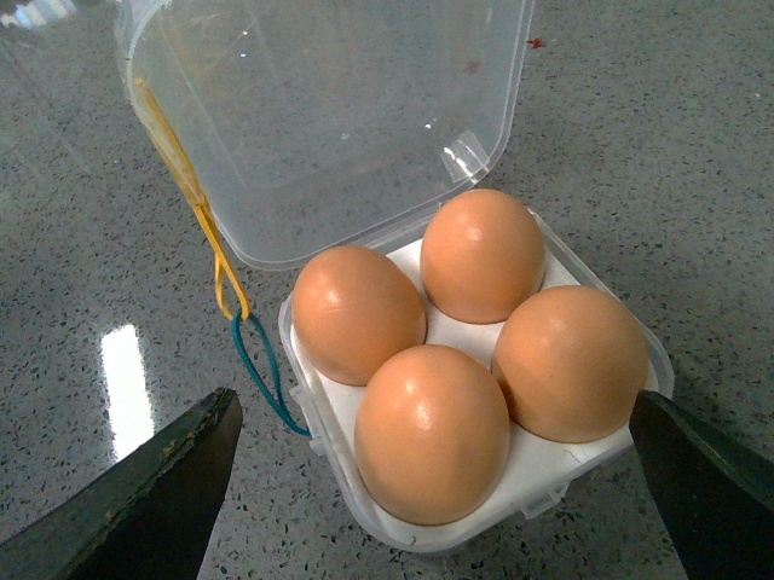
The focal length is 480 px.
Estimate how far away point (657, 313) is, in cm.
18.1
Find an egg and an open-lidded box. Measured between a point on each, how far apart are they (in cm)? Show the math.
Egg: pixel (434, 428), depth ≈ 11.2 cm
Open-lidded box: pixel (550, 473), depth ≈ 12.4 cm
Gap across the image ≈ 3.5 cm
Depth gap = 12.4 - 11.2 = 1.2 cm
Straight-line distance = √(gap across the image² + depth gap²) = √(3.5² + 1.2²) = 3.7 cm
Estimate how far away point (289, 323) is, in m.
0.158
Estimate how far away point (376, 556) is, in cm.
14.9
